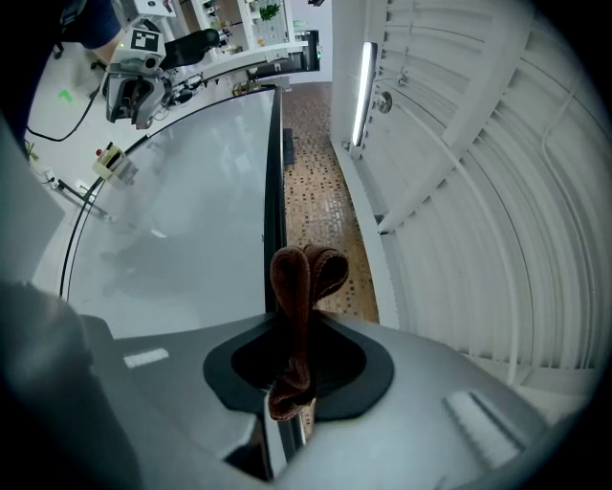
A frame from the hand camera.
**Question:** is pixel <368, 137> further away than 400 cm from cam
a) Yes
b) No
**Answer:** b) No

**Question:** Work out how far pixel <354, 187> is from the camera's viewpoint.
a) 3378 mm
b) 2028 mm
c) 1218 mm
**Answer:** b) 2028 mm

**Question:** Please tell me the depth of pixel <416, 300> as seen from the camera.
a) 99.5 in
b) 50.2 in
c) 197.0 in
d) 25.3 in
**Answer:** b) 50.2 in

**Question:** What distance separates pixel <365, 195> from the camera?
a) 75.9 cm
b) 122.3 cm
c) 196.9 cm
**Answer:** c) 196.9 cm

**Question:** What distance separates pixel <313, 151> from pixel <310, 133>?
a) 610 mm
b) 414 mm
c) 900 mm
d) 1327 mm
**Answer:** a) 610 mm

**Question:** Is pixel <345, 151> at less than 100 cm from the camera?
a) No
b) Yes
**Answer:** a) No

